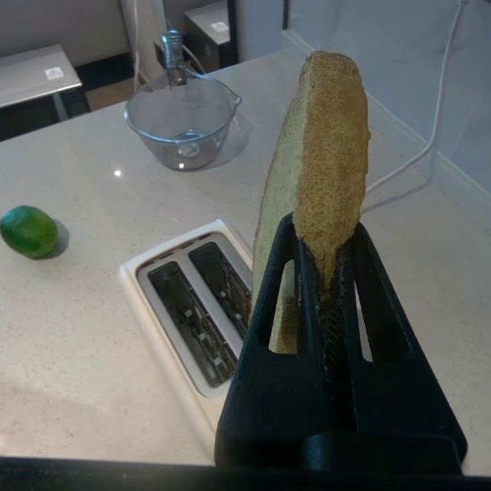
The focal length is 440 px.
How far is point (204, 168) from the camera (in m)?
0.712
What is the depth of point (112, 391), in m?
0.498
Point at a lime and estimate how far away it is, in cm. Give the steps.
Pixel: (27, 227)
Edges: (4, 214), (53, 247)
Size in pixels = √((53 - 4)² + (247 - 214)²) = 59 px
Physical size ≈ 7.6 cm
Depth = focal length · physical size / size in pixels = 440 · 7.6 / 59 = 56.7 cm
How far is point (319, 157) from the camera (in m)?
0.116
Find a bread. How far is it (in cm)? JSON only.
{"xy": [316, 181], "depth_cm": 11.4}
